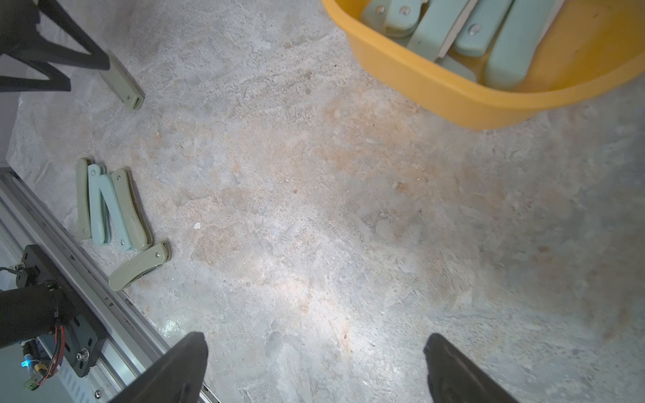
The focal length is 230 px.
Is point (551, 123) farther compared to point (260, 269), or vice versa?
point (260, 269)

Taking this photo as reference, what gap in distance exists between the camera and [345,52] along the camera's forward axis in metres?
0.192

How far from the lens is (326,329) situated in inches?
7.72

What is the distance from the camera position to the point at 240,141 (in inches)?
9.07

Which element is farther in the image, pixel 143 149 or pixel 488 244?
pixel 143 149

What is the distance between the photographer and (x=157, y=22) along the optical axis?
0.272 m

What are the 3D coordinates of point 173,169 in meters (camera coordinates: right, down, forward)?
(-0.162, -0.046, 0.262)

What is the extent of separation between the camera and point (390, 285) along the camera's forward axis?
0.178 meters

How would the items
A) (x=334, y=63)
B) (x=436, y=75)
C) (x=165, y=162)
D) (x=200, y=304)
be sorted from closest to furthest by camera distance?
(x=436, y=75) < (x=334, y=63) < (x=200, y=304) < (x=165, y=162)

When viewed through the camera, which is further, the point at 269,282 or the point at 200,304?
the point at 200,304

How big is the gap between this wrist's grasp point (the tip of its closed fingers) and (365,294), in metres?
0.100

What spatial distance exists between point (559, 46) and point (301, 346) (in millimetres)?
272

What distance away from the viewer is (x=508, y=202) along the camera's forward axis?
15.2cm

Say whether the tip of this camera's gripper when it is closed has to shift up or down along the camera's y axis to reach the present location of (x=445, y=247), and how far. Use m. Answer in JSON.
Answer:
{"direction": "up", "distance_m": 0.027}

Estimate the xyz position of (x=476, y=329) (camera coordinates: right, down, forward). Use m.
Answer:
(0.115, 0.076, 0.158)

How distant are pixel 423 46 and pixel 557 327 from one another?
0.190 metres

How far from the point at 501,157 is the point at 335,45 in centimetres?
15.4

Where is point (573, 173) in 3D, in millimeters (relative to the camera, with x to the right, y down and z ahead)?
(163, -23, 141)

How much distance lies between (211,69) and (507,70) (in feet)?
0.852

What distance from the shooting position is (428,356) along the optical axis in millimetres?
91

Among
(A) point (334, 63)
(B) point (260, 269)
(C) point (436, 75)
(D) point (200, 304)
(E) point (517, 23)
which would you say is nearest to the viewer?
(C) point (436, 75)

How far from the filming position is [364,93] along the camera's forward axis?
0.612 ft

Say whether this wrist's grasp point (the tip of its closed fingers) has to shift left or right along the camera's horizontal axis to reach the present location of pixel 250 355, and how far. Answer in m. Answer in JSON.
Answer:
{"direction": "left", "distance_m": 0.062}

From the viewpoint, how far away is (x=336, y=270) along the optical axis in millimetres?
194

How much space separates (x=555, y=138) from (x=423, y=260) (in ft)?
0.357

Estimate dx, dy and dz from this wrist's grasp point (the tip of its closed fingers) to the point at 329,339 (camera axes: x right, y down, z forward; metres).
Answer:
(0.013, 0.051, 0.100)

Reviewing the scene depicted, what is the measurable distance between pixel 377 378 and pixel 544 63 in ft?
0.769
